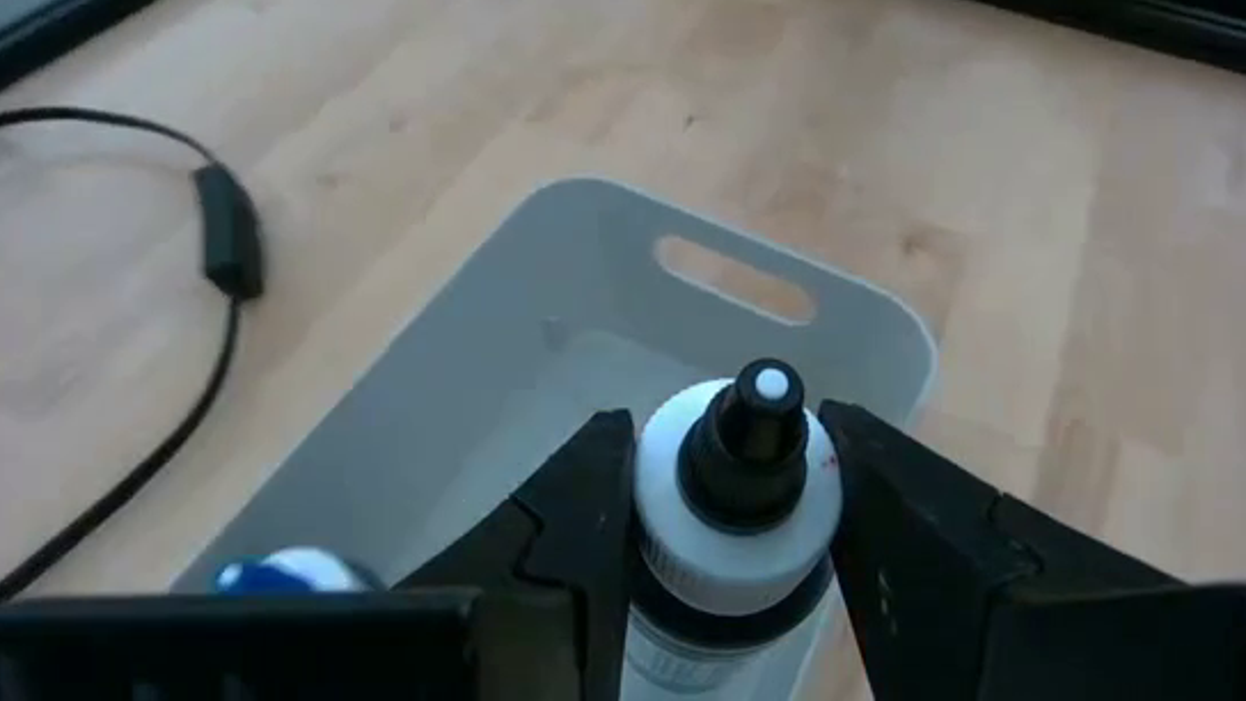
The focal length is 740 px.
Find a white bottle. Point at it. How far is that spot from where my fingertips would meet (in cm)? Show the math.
Where the fingertips would meet: pixel (720, 425), depth ≈ 11.0 cm
White bottle: pixel (740, 495), depth ≈ 8.2 cm
Ahead = object depth - fingertip depth = 8.2 - 11.0 = -2.8 cm
Right of the fingertips ≈ 0.0 cm
Down from the fingertips ≈ 0.3 cm
Straight-line distance = √(ahead² + right² + down²) = √((-2.8)² + 0.0² + 0.3²) = 2.8 cm
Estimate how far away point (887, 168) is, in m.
0.38
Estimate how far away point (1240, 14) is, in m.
0.46
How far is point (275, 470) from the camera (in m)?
0.18
